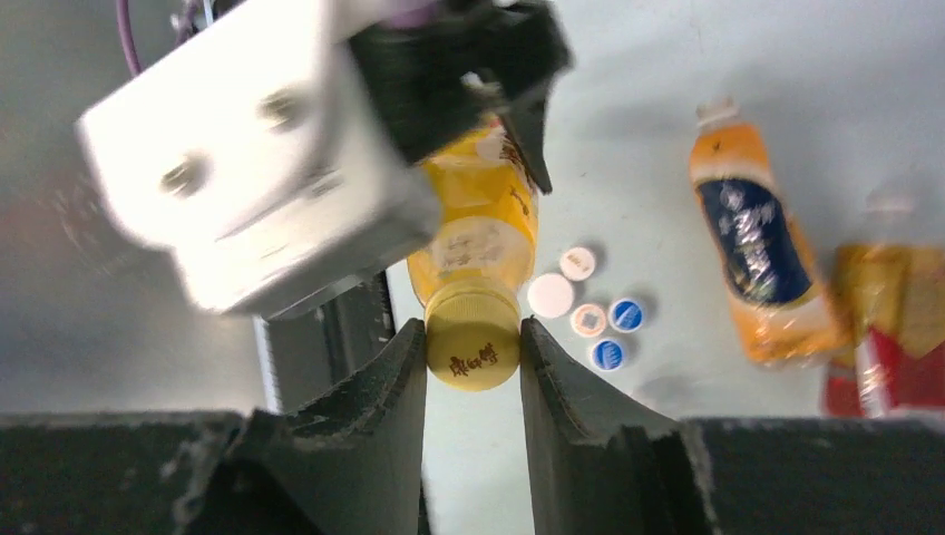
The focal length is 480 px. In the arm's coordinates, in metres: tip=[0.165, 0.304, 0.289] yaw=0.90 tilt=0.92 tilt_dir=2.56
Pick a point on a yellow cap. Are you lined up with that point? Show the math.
Yellow cap: at (473, 349)
Going straight down, the gripper lands at: (474, 325)
Gap right in the picture ≈ 0.001 m
Gap up in the picture ≈ -0.006 m
Picture right, in the arm's axes = (cos(yaw), sin(yaw)) = (cos(0.90), sin(0.90)) = (0.622, 0.783)
Picture up, in the arm's axes = (-sin(yaw), cos(yaw)) = (-0.783, 0.622)
Move = gap right × picture right + gap up × picture up = 0.001 × (0.622, 0.783) + (-0.006) × (-0.783, 0.622) = (0.005, -0.003) m
Goal = tip + move = (0.165, 0.304) + (0.005, -0.003) = (0.170, 0.301) m
Distance to move = √(0.005² + (-0.003)²) = 0.006 m
Lined up (within 0.02 m)? 0.006 < 0.02, so yes
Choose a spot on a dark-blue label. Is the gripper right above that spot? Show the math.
Dark-blue label: at (758, 256)
Going straight down, the gripper lands at: (474, 325)
Gap right in the picture ≈ 0.181 m
Gap up in the picture ≈ 0.030 m
Picture right, in the arm's axes = (cos(yaw), sin(yaw)) = (cos(0.90), sin(0.90)) = (0.622, 0.783)
Picture up, in the arm's axes = (-sin(yaw), cos(yaw)) = (-0.783, 0.622)
Move = gap right × picture right + gap up × picture up = 0.181 × (0.622, 0.783) + 0.030 × (-0.783, 0.622) = (0.089, 0.160) m
Goal = tip + move = (0.165, 0.304) + (0.089, 0.160) = (0.254, 0.464) m
Distance to move = √(0.089² + 0.160²) = 0.183 m
Lined up (within 0.02 m)? 0.183 ≥ 0.02, so no
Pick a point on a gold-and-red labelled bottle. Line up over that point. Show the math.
Gold-and-red labelled bottle: at (893, 336)
Going straight down, the gripper lands at: (474, 325)
Gap right in the picture ≈ 0.267 m
Gap up in the picture ≈ -0.027 m
Picture right, in the arm's axes = (cos(yaw), sin(yaw)) = (cos(0.90), sin(0.90)) = (0.622, 0.783)
Picture up, in the arm's axes = (-sin(yaw), cos(yaw)) = (-0.783, 0.622)
Move = gap right × picture right + gap up × picture up = 0.267 × (0.622, 0.783) + (-0.027) × (-0.783, 0.622) = (0.187, 0.192) m
Goal = tip + move = (0.165, 0.304) + (0.187, 0.192) = (0.352, 0.496) m
Distance to move = √(0.187² + 0.192²) = 0.268 m
Lined up already (within 0.02 m)? 0.268 ≥ 0.02, so no
